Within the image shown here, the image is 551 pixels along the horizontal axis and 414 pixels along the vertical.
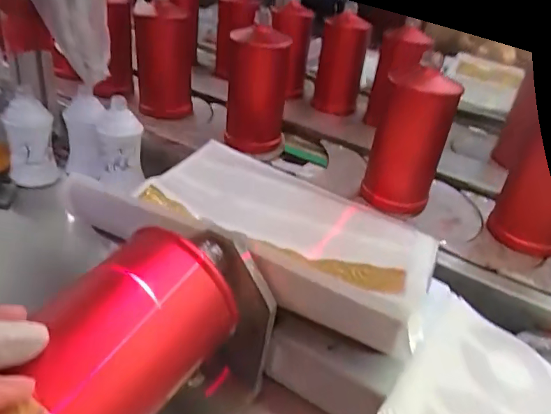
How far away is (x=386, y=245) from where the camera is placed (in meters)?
0.468

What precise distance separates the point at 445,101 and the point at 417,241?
18.6 centimetres

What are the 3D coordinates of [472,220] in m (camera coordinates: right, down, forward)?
(0.254, 0.018, 0.597)

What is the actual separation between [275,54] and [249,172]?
20.8 cm

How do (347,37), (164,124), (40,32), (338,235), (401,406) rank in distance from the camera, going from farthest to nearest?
(347,37) → (164,124) → (40,32) → (338,235) → (401,406)

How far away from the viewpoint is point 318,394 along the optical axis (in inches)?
14.01

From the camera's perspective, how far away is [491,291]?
0.451m

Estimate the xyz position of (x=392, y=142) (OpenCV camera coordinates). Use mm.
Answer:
(145, -81, 576)

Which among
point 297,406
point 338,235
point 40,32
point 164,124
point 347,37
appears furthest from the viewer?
point 347,37

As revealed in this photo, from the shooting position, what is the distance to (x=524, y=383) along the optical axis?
38.6 cm

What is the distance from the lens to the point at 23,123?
0.554 metres

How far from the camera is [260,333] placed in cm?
35.7

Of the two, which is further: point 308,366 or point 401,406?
point 308,366

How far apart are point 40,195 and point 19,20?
0.234 m

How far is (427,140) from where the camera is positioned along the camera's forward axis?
22.40 inches

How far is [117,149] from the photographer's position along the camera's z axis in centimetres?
58.9

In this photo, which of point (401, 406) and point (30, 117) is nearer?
point (401, 406)

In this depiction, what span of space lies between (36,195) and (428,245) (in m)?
0.477

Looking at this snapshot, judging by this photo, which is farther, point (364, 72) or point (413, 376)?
point (364, 72)

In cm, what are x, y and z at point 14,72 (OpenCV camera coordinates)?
(-37.9, -19.5, 67.0)

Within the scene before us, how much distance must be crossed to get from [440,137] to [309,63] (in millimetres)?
520

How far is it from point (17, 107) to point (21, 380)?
1.503ft

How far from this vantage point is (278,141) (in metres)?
0.718
